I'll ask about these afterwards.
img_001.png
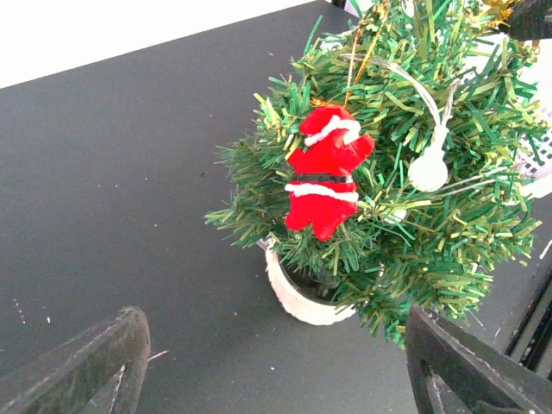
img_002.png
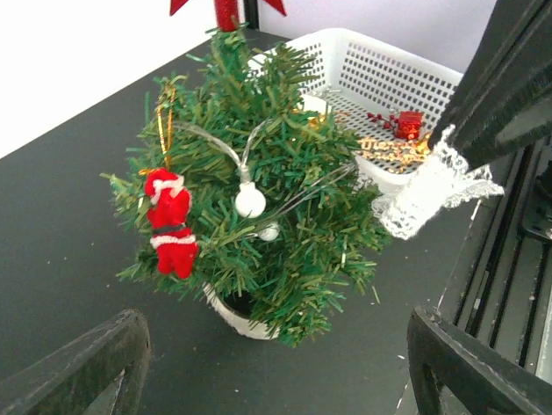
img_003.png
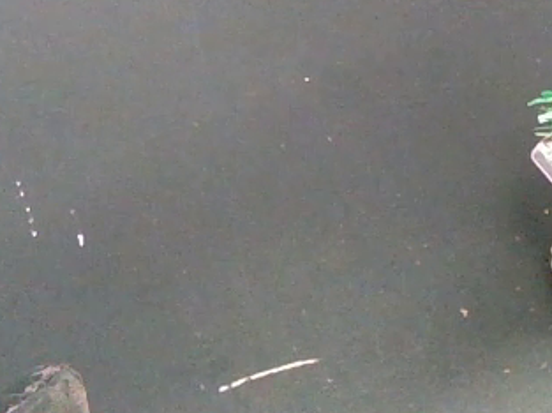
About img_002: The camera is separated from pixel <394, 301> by 39.1 centimetres.
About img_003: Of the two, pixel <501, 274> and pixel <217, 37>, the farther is pixel <217, 37>.
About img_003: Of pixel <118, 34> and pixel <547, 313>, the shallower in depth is pixel <547, 313>.
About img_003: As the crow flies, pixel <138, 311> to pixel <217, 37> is 14.9 centimetres.
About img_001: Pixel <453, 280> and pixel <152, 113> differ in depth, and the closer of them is pixel <453, 280>.
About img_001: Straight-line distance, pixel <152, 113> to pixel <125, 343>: 48.8 centimetres.
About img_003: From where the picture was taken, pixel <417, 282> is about 31.4 centimetres away.
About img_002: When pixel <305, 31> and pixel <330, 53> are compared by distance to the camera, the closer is pixel <330, 53>.
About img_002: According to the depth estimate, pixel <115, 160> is 56.6 centimetres from the camera.
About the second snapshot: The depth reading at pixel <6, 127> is 57.2 centimetres.
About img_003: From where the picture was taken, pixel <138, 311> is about 30.4 centimetres away.
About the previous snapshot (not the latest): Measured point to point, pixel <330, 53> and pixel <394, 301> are 47.6 centimetres apart.
